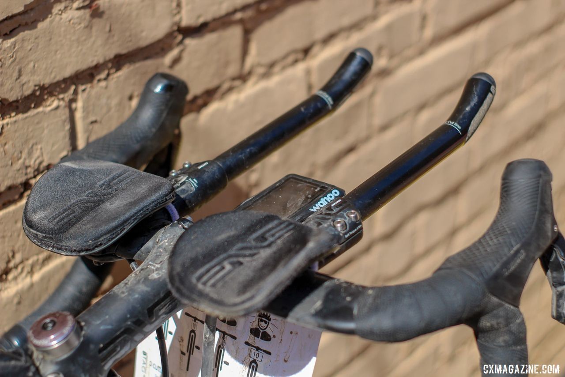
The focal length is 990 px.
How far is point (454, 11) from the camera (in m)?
1.290
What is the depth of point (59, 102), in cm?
87.2
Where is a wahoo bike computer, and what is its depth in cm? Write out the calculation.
Position in the image: (293, 197)
Opposite edges: (236, 207), (344, 191)
Apparent span = sqrt((344 - 236)**2 + (207 - 191)**2) = 109 px
Real span ~ 8.3 cm
Depth = focal length * real span / apparent span = 990 * 8.3 / 109 = 75.4 cm
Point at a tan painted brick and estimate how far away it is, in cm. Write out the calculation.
Position in the image: (241, 113)
Opposite edges: (180, 151), (306, 75)
Apparent span = sqrt((306 - 180)**2 + (151 - 75)**2) = 147 px
Real span ~ 15.6 cm
Depth = focal length * real span / apparent span = 990 * 15.6 / 147 = 105.1 cm
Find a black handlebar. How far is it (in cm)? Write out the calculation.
Position in the image: (298, 116)
Opposite edges: (225, 171), (372, 58)
Apparent span = sqrt((372 - 225)**2 + (171 - 58)**2) = 185 px
Real span ~ 15.7 cm
Depth = focal length * real span / apparent span = 990 * 15.7 / 185 = 84.0 cm
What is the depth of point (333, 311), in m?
0.639
